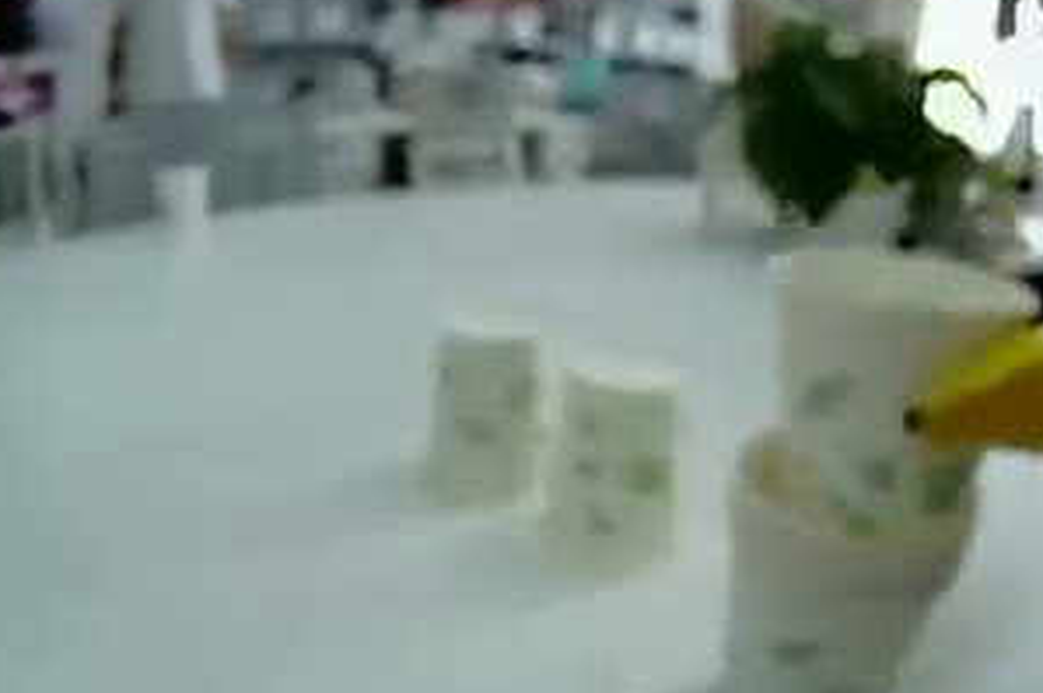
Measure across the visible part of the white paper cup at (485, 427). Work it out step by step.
Real span ≈ 9.2 cm
Endpoints: (479, 503), (496, 315)
Apparent span = √((496 − 479)² + (503 − 315)²) = 189 px
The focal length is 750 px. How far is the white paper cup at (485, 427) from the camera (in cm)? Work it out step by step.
Depth = focal length × real span / apparent span = 750 × 9.2 / 189 = 36.5 cm
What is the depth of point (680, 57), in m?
5.44
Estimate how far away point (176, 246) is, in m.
0.83
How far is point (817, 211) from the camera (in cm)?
86.2
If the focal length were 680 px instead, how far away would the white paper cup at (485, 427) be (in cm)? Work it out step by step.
Depth = focal length × real span / apparent span = 680 × 9.2 / 189 = 33.1 cm
